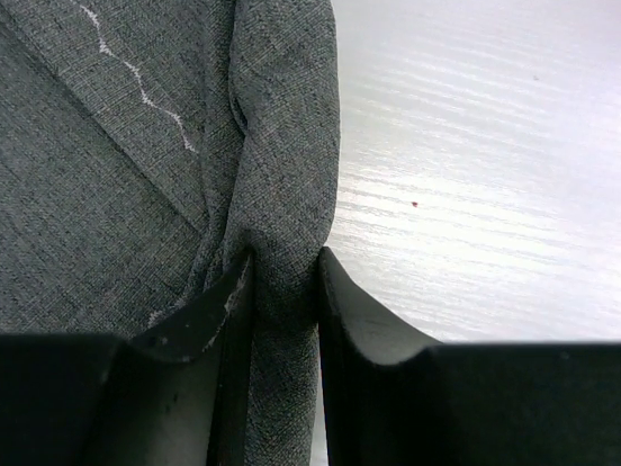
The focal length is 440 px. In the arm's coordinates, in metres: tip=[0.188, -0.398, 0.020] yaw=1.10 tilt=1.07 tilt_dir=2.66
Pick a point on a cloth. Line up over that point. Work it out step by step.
Cloth: at (131, 114)
Spot straight below the gripper: (283, 258)
Gap right in the image ~ -0.058 m
Gap up in the image ~ 0.055 m
Image right, in the arm's axes = (cos(yaw), sin(yaw)) = (cos(1.10), sin(1.10)) = (0.454, 0.891)
Image up, in the arm's axes = (-sin(yaw), cos(yaw)) = (-0.891, 0.454)
Move = gap right * image right + gap up * image up = -0.058 * (0.454, 0.891) + 0.055 * (-0.891, 0.454) = (-0.075, -0.027) m
New position = tip + move = (0.188, -0.398) + (-0.075, -0.027) = (0.113, -0.425) m
Distance to move = sqrt((-0.075)**2 + (-0.027)**2) = 0.080 m
Lined up before moving (within 0.02 m)? 0.080 >= 0.02, so no
